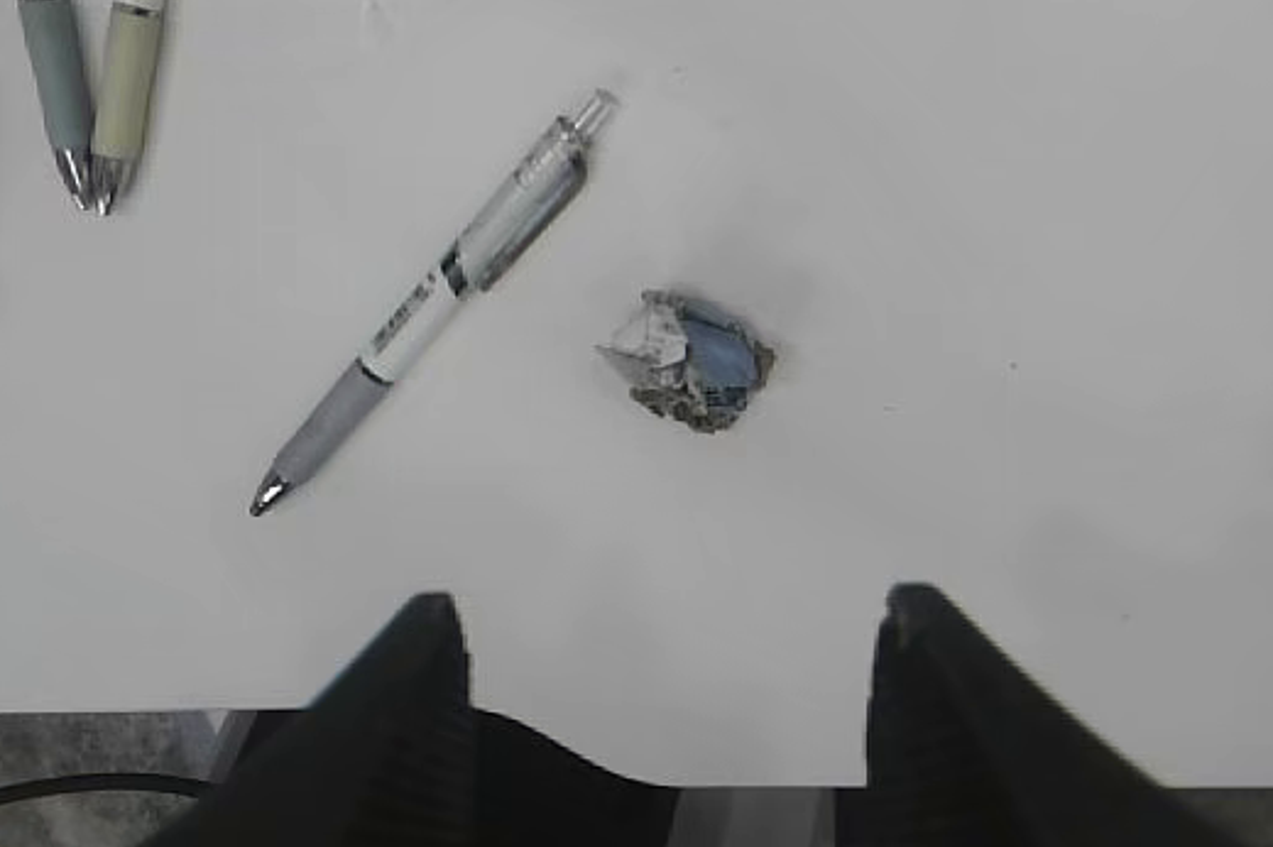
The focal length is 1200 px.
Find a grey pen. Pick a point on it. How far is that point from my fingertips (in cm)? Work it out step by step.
Where the fingertips would meet: at (661, 623), depth ~ 12.1 cm
Grey pen: at (530, 199), depth ~ 30.3 cm
Ahead = object depth - fingertip depth = 30.3 - 12.1 = 18.2 cm
Right of the fingertips ~ -3.5 cm
Down from the fingertips ~ -6.9 cm
Total distance = sqrt(ahead**2 + right**2 + down**2) = sqrt(18.2**2 + (-3.5)**2 + (-6.9)**2) = 19.8 cm
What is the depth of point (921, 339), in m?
0.303
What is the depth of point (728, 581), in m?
0.322
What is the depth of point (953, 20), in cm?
28.9
